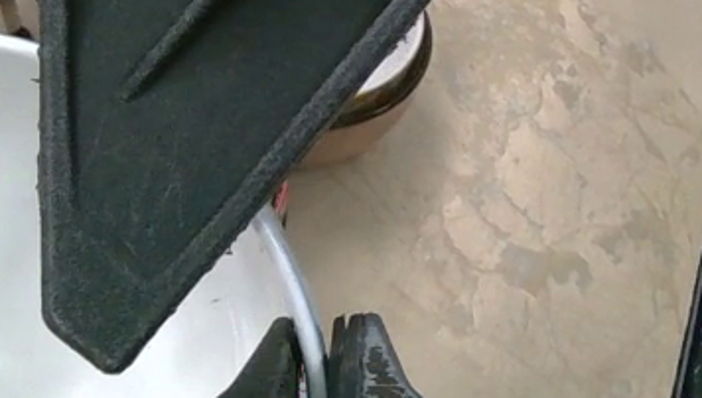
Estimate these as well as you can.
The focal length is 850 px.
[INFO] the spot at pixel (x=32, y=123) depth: 6.0 inches.
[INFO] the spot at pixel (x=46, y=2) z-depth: 4.4 inches.
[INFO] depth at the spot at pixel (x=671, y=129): 19.3 inches.
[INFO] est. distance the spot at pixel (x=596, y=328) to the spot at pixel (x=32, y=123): 12.6 inches.
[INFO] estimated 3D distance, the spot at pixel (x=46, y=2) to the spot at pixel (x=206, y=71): 0.9 inches.
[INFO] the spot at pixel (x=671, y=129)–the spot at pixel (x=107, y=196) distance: 17.3 inches.
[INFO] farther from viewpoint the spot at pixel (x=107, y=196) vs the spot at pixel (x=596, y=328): The spot at pixel (x=596, y=328).
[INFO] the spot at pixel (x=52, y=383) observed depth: 6.8 inches.
